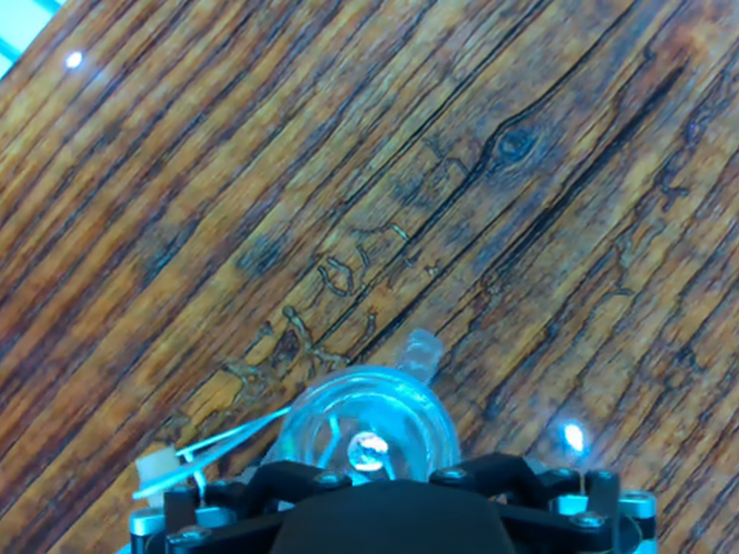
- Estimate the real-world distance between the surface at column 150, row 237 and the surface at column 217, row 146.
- about 72 millimeters
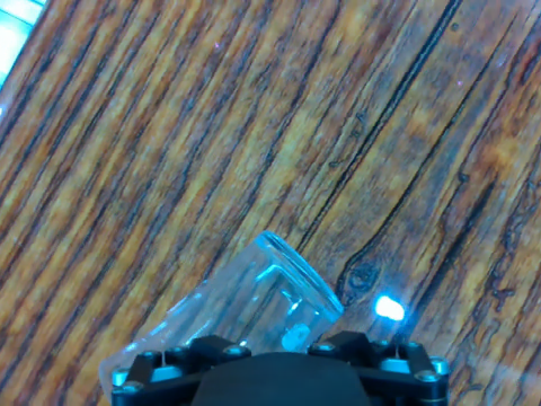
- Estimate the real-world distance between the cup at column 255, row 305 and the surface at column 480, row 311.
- about 164 millimeters
